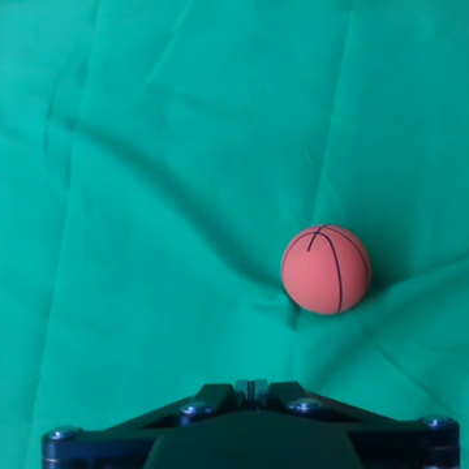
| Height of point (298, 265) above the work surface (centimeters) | 5 |
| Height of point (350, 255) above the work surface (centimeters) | 5 |
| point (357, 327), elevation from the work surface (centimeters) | 0 |
